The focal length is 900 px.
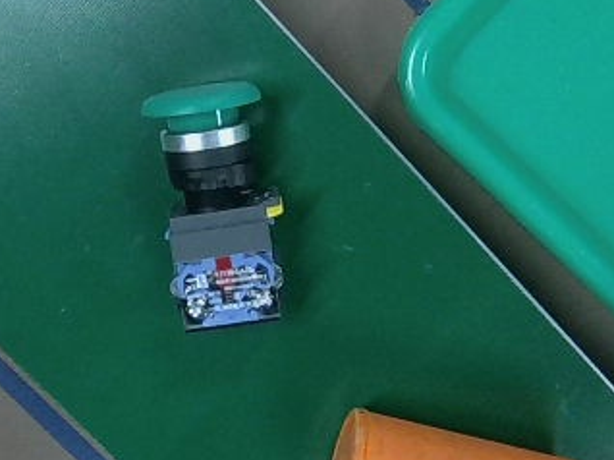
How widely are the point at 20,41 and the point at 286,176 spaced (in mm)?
100

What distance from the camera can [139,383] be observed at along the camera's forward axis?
31.6 centimetres

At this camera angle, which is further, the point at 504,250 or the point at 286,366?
the point at 504,250

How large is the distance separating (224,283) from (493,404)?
10.9 centimetres

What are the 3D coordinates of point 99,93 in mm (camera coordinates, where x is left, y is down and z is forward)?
(70, -46, 299)

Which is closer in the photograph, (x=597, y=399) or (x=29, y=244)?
(x=29, y=244)

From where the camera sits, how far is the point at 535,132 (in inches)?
14.82

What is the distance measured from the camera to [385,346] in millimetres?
320

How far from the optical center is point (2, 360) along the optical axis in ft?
1.25

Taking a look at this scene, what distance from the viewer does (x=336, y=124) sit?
30.6 centimetres

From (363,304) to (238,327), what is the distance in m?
0.04

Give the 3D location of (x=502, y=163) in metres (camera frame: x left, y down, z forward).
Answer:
(-0.075, -0.025, 0.359)

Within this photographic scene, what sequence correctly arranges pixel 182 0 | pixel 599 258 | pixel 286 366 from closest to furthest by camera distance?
pixel 182 0 → pixel 286 366 → pixel 599 258

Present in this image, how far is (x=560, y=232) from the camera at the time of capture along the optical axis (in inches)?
14.17

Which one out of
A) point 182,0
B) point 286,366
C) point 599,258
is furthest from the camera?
point 599,258

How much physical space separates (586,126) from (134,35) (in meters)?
0.19

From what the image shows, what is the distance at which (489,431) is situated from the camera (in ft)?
1.08

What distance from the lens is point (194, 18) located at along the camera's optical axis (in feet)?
0.98

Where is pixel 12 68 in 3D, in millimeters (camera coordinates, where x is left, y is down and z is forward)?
(99, -54, 297)

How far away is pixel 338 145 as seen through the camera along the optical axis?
30.8 centimetres

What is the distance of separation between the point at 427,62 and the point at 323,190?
0.248 ft

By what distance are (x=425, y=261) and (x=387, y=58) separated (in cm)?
9.8
